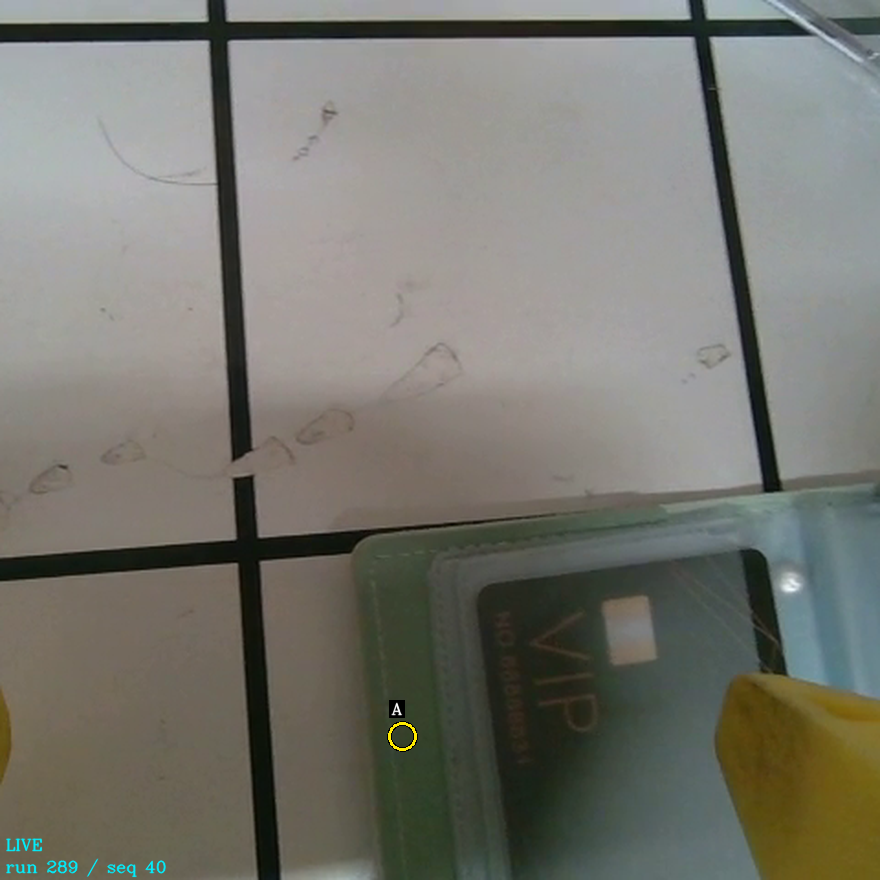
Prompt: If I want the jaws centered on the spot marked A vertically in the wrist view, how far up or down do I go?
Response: 2cm down

